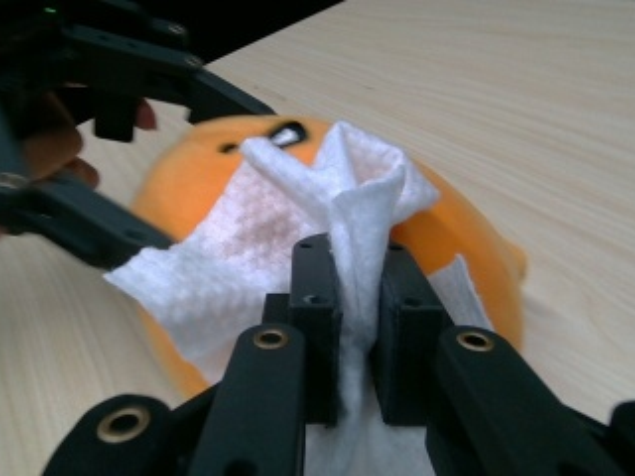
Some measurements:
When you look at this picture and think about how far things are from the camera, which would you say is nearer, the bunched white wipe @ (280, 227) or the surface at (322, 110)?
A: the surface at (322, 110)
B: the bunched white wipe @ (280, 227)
B: the bunched white wipe @ (280, 227)
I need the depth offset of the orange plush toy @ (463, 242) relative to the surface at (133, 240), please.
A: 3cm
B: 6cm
A: 3cm
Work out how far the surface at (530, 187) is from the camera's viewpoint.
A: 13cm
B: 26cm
B: 26cm
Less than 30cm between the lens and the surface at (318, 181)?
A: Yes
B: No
A: Yes
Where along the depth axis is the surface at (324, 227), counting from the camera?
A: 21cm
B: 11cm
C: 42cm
B: 11cm
